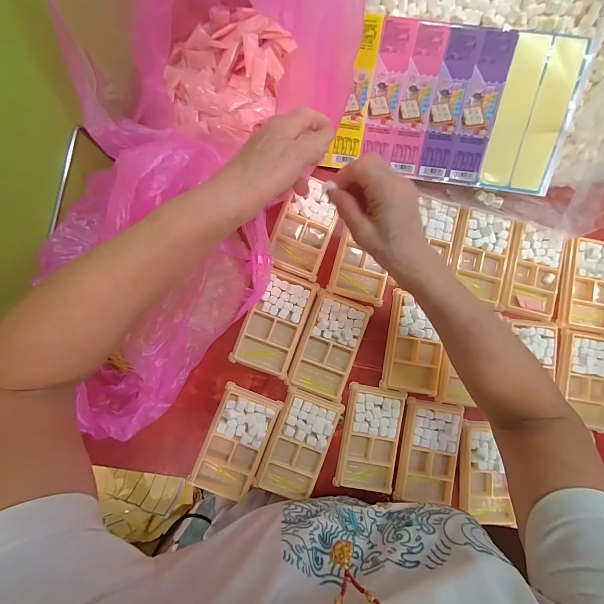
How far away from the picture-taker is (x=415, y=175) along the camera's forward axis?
418 millimetres

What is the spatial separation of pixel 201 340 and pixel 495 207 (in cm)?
44.4

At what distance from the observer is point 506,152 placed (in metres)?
0.397

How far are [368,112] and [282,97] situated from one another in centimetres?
18.4

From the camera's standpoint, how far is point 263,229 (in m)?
0.353

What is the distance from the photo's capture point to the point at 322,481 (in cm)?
40.8

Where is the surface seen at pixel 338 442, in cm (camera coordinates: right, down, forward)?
(5.1, 19.2, 41.6)

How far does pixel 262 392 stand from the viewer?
0.414 metres

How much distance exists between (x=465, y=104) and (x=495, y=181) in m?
0.106

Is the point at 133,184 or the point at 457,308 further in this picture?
the point at 457,308

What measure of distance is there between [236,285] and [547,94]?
45.4 cm

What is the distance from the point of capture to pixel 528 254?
437mm

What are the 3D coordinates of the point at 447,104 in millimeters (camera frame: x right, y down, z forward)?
(189, -256, 394)

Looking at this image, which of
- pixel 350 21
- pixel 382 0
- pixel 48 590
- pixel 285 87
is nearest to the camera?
pixel 48 590

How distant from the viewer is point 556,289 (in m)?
0.437

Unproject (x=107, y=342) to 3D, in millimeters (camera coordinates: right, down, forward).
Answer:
(-146, 30, 228)

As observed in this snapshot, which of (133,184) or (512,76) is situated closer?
(133,184)

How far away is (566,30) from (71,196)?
634 millimetres

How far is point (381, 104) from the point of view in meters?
0.405

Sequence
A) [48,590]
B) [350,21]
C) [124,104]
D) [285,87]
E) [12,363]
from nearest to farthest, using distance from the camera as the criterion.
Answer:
1. [48,590]
2. [12,363]
3. [350,21]
4. [285,87]
5. [124,104]

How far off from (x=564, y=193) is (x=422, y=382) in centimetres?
34.4

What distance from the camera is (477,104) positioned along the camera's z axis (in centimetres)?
38.9
